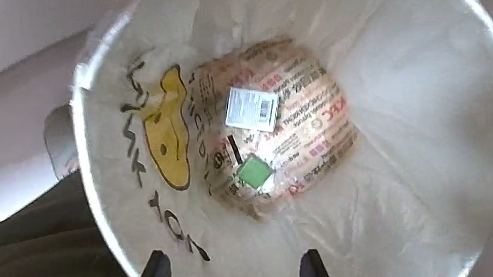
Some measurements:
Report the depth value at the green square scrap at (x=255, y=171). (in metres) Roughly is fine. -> 0.43 metres.
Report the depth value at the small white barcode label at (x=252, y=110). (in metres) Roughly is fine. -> 0.39 metres.
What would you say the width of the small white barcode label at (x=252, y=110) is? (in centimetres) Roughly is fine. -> I'd put it at 5 centimetres.
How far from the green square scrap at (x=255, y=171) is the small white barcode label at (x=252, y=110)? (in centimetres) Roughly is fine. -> The distance is about 8 centimetres.
